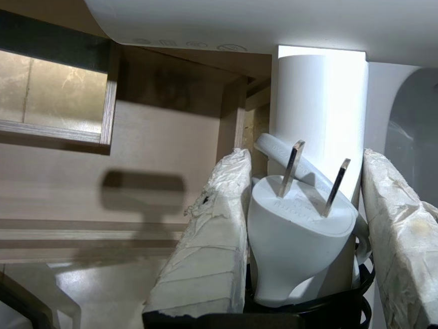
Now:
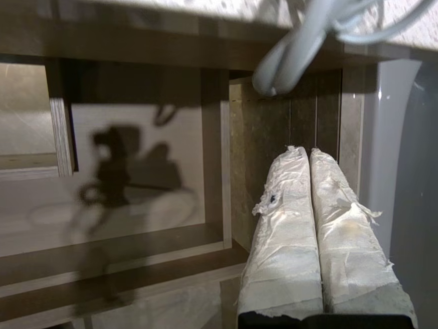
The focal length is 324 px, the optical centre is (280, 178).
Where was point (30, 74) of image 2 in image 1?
[81, 89]
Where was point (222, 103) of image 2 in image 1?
[240, 110]
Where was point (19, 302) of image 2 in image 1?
[40, 244]
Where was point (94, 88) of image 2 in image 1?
[137, 91]
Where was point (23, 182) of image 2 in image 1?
[63, 156]
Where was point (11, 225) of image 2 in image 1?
[42, 192]
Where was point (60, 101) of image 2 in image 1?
[115, 83]
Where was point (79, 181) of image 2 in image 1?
[108, 165]
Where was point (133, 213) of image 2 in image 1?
[148, 202]
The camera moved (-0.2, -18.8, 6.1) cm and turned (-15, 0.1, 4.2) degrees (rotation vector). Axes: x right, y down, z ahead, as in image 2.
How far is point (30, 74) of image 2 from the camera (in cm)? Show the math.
In image 1: (81, 89)
Lens distortion: small
Corrected for the turn = (81, 89) rotated by (15, -0.1, -4.2) degrees = (48, 6)
Disparity in y = 6 - 74 = -68 px
Pixels from centre = 6 - 178 = -172 px
Depth = (focal length * move down - pixels from centre * move ahead) / disparity = (324 * (-18.8) - (-172) * 6.1) / (-68) = (-6091.2 - (-1049.2)) / (-68) = -5042 / (-68) = 74.1 cm
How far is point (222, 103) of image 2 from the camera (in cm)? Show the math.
In image 1: (240, 110)
Lens distortion: small
Corrected for the turn = (240, 110) rotated by (15, -0.1, -4.2) degrees = (227, 18)
Disparity in y = 18 - 103 = -85 px
Pixels from centre = 18 - 178 = -160 px
Depth = (focal length * move down - pixels from centre * move ahead) / disparity = (324 * (-18.8) - (-160) * 6.1) / (-85) = (-6091.2 - (-976)) / (-85) = -5115.2 / (-85) = 60.2 cm
